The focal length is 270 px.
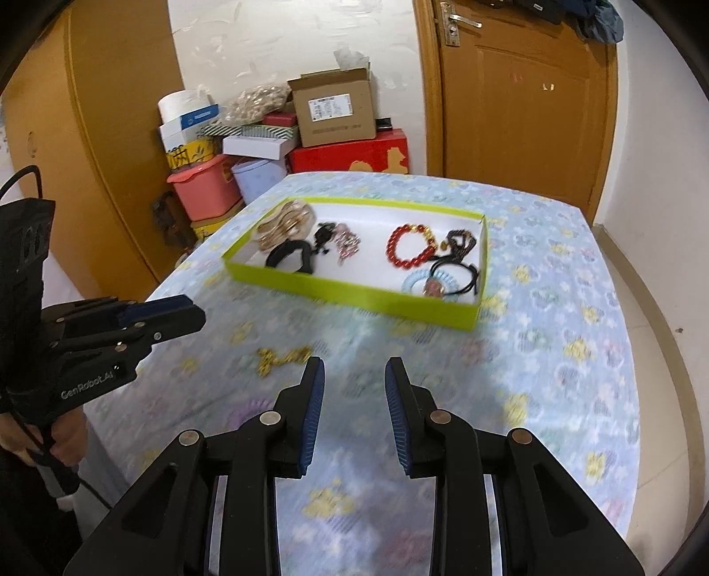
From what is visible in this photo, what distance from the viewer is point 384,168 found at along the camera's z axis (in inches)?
33.09

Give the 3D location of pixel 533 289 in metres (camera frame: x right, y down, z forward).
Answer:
(0.184, -0.007, 0.235)

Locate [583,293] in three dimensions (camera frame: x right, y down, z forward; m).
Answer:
(0.251, -0.004, 0.218)

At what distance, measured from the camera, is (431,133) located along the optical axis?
2.781 feet

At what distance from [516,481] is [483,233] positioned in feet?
0.899

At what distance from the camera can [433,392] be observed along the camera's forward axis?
183 mm

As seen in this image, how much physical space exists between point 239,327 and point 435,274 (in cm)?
20.0

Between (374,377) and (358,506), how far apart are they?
98mm

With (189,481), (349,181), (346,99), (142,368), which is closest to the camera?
(189,481)

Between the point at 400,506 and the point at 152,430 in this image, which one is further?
the point at 152,430

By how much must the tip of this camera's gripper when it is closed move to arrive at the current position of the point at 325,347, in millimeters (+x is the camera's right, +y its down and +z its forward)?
(-25, 6, 96)

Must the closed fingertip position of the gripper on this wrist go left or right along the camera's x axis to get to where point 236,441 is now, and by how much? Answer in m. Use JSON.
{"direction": "left", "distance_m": 0.034}

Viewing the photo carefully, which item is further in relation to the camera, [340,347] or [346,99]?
[346,99]

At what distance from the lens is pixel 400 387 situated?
96mm

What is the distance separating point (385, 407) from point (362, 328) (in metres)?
0.075

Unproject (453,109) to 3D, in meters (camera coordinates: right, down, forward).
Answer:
(0.358, -0.667, 0.751)

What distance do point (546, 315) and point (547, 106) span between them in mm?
1029

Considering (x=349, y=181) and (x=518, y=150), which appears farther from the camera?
(x=518, y=150)

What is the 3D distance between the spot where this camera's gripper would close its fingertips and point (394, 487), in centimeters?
8.8

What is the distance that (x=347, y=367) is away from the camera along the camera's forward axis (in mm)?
210

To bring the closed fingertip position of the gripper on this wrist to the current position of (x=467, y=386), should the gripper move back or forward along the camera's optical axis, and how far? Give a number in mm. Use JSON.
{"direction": "forward", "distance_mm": 53}

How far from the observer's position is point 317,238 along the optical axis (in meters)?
0.322

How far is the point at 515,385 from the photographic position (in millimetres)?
174

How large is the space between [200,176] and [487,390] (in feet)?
3.133

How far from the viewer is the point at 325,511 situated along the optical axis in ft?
0.439

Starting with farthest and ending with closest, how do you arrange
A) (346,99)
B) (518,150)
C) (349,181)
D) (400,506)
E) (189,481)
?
1. (518,150)
2. (346,99)
3. (349,181)
4. (400,506)
5. (189,481)

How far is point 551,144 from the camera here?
29.68 inches
